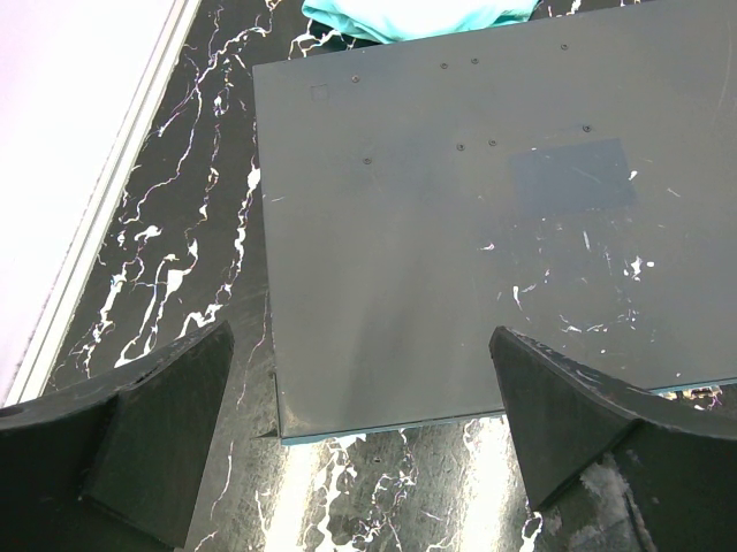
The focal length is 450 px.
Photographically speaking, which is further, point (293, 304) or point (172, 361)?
point (293, 304)

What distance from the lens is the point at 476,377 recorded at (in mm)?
284

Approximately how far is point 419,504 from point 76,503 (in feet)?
0.916

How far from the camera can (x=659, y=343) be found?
28.1cm

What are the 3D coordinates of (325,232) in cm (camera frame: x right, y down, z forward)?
(-3.1, -3.3, 31.4)

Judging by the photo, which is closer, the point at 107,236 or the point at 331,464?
the point at 331,464

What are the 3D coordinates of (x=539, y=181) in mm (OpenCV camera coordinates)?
(118, -69, 313)

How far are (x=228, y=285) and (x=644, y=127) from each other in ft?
1.083

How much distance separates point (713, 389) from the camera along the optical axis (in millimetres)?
312

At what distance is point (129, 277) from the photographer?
363mm

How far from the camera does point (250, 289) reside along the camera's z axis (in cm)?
35.3

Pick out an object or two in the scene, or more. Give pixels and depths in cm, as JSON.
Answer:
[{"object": "switch", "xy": [461, 230], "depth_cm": 30.8}]

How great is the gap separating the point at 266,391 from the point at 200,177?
189 millimetres

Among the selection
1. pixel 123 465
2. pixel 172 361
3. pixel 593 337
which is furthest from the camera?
pixel 593 337

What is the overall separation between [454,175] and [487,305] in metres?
0.096

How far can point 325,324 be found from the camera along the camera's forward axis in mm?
298

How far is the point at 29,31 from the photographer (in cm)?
33.6

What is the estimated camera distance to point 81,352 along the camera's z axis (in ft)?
1.151
